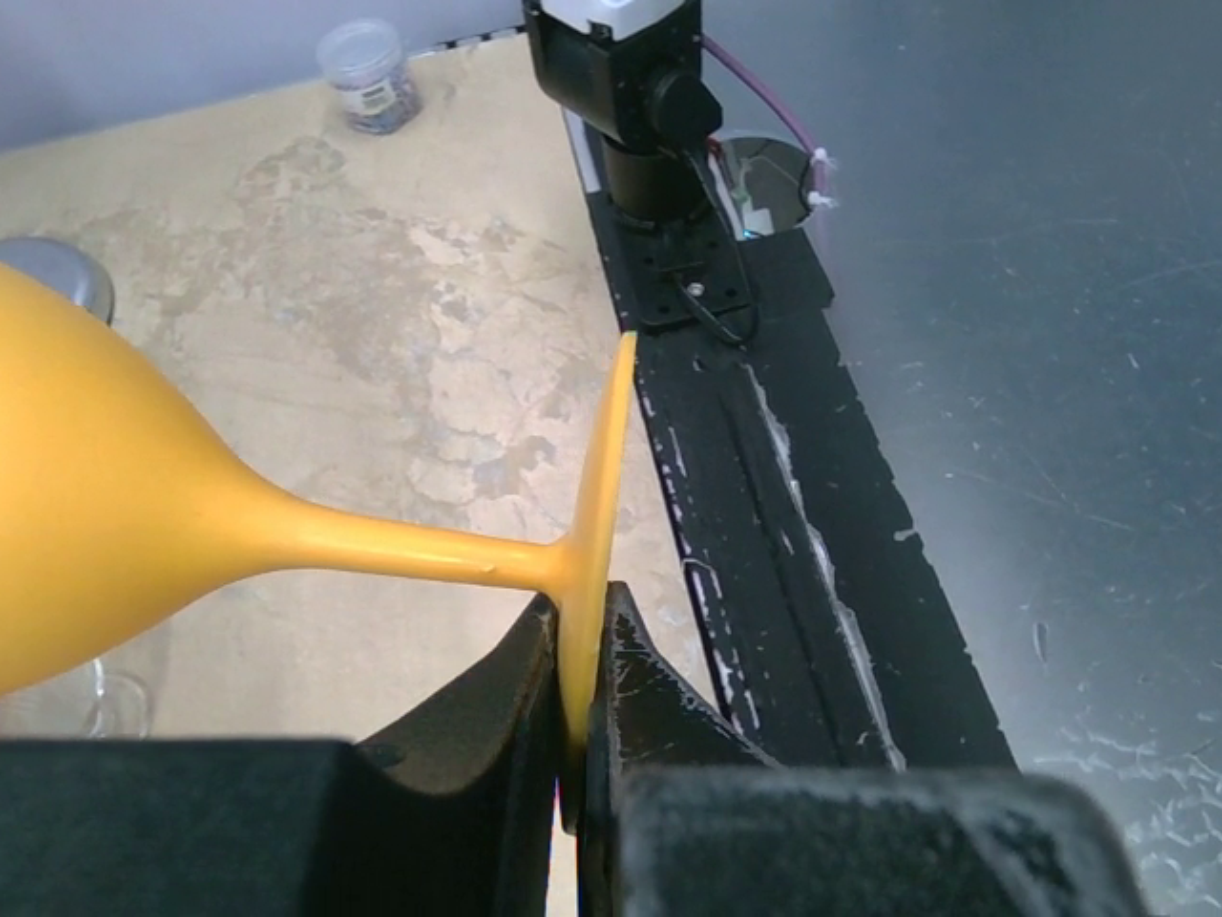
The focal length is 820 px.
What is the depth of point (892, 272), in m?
0.479
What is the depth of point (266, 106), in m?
0.639
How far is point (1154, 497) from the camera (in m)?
0.393
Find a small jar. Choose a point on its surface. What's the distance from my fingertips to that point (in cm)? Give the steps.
Where the fingertips would meet: at (589, 606), depth ≈ 14.8 cm
Small jar: at (359, 48), depth ≈ 57.5 cm
Ahead = object depth − fingertip depth = 57.5 − 14.8 = 42.7 cm
Right of the fingertips ≈ -18.5 cm
Down from the fingertips ≈ -32.0 cm
Straight-line distance = √(ahead² + right² + down²) = √(42.7² + (-18.5)² + (-32.0)²) = 56.5 cm
